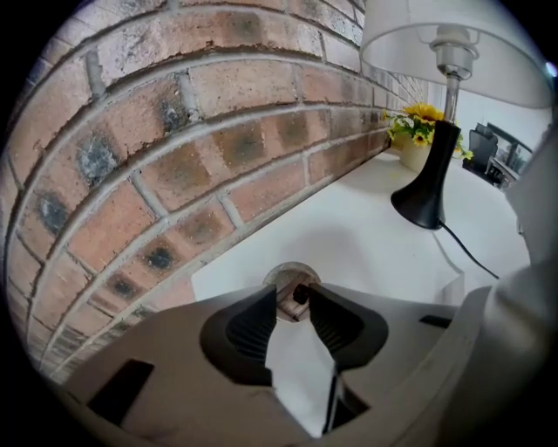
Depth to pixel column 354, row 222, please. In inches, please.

6.5in

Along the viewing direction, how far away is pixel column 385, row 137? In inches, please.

13.7in

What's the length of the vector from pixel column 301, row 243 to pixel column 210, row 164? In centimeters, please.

12.6cm

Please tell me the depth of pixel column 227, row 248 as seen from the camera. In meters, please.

0.159m

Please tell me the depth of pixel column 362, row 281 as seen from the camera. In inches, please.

4.3in

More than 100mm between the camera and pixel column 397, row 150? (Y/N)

Y

